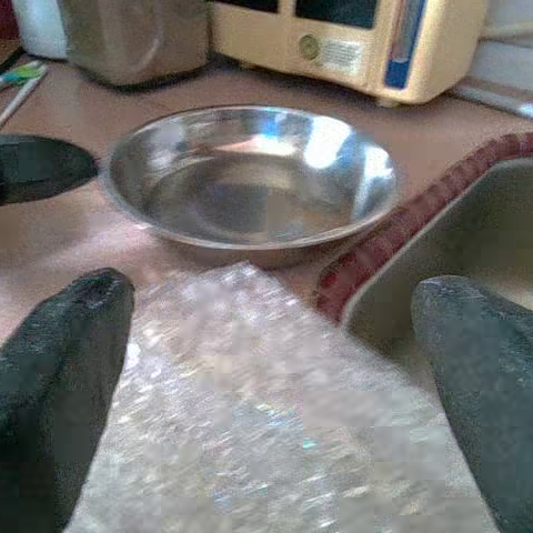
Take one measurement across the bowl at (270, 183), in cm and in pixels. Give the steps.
Actual span ≈ 15.2 cm
Endpoints: (111, 153), (391, 207)
Apparent span = √((391 − 111)² + (207 − 153)²) = 285 px
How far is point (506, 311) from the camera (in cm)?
7.8
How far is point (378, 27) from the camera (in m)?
0.316
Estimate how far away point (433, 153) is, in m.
0.313
